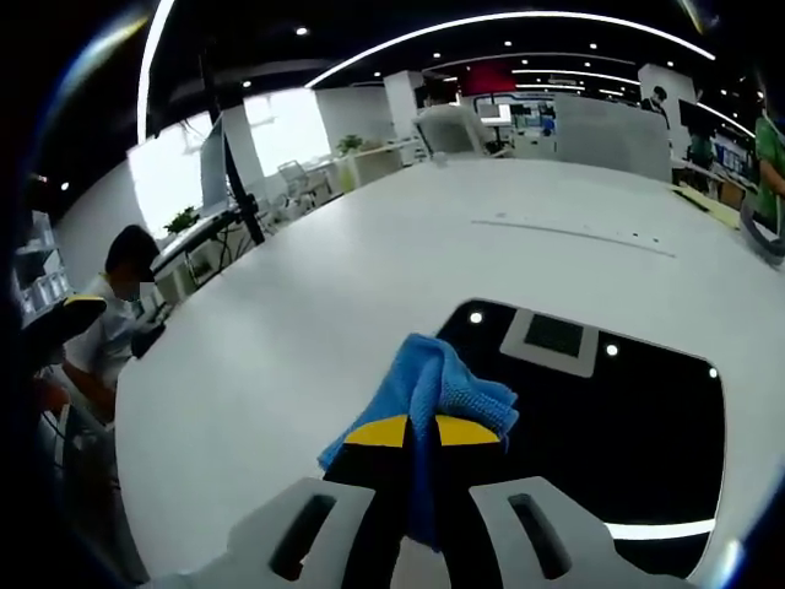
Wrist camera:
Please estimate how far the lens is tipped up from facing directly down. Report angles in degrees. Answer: Roughly 56°.
